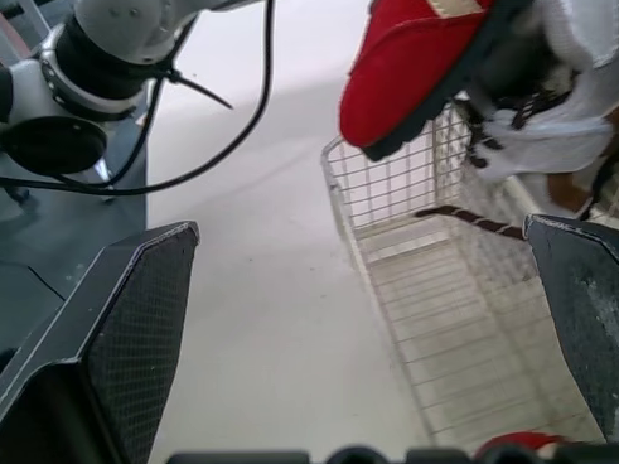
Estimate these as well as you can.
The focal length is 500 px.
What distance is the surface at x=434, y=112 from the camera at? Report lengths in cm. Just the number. 17.1
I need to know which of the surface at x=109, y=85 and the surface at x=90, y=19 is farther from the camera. surface at x=109, y=85
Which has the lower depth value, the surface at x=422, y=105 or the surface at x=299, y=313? surface at x=422, y=105
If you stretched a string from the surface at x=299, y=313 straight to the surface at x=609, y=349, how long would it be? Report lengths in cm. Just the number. 28.9
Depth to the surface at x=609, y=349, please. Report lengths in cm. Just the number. 7.0
